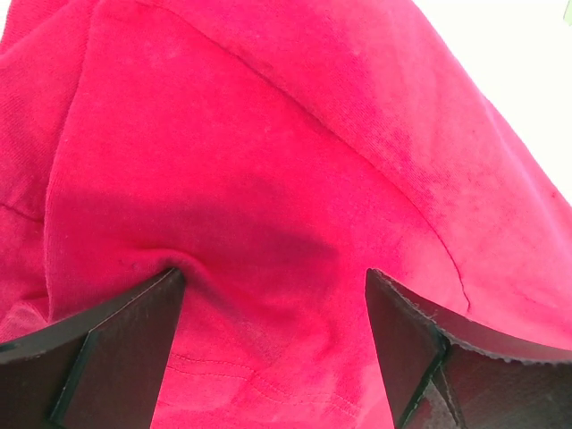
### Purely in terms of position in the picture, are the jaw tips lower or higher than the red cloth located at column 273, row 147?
The jaw tips are lower in the picture.

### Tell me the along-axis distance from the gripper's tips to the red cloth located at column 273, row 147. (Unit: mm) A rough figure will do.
I'd say 31mm.

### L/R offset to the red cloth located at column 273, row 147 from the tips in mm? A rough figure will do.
About 1mm right, I think.

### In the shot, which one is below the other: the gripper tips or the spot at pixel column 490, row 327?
The spot at pixel column 490, row 327 appears below the gripper tips in the shot.

